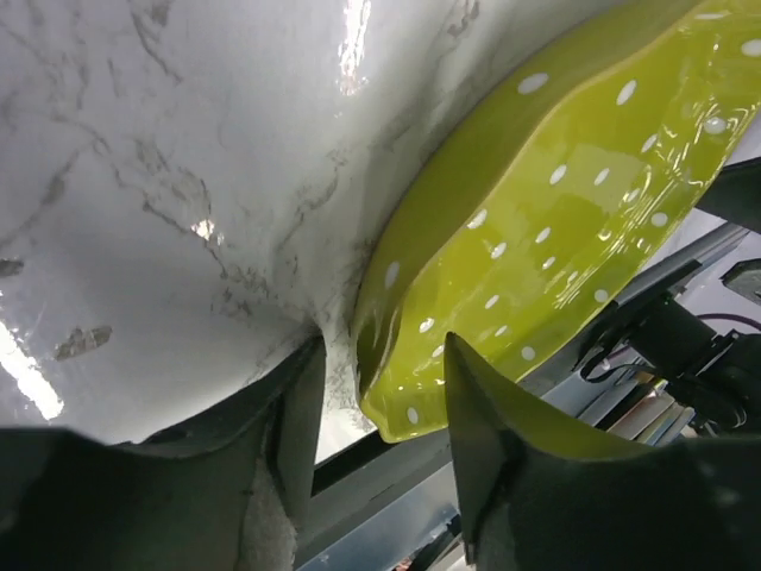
the lime green plate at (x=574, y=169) lateral side relative to the gripper: right
the lime green plate offset from the jaw tips along pointing direction: 53 millimeters
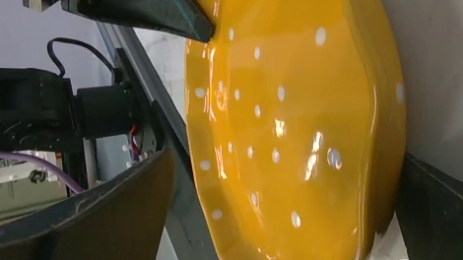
the orange-yellow plate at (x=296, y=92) offset from the jaw tips along pointing direction: 37 millimeters
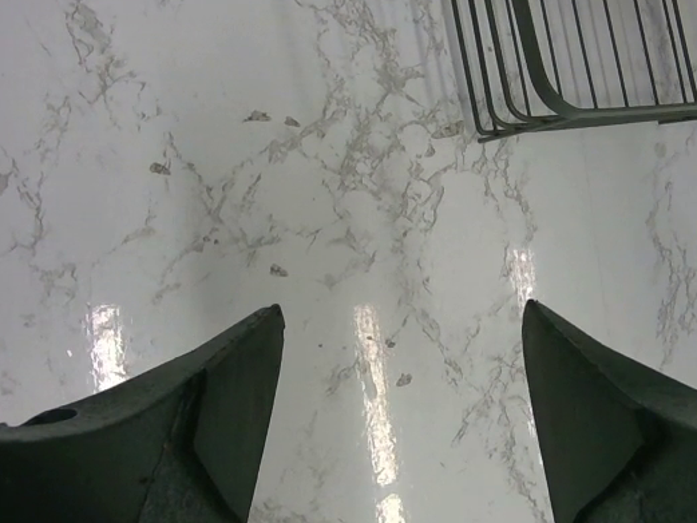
the dish rack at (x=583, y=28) offset from the jaw tips along pointing direction: 313 millimeters
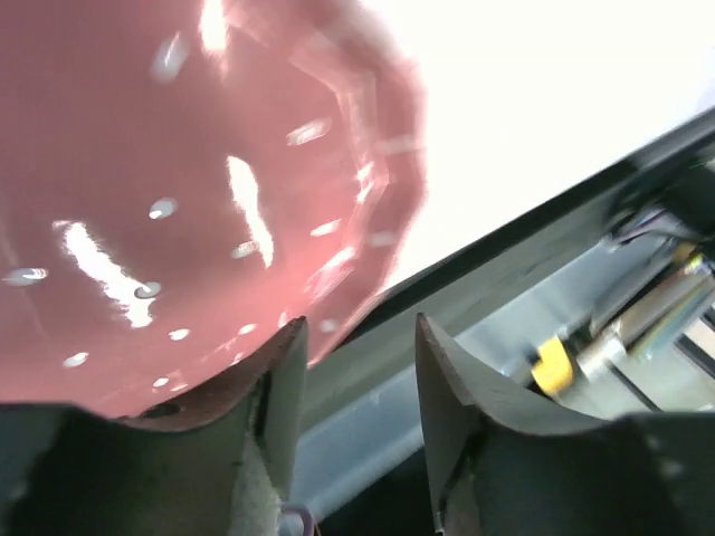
the pink plate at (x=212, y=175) offset from the jaw tips along pointing direction: 23 millimeters
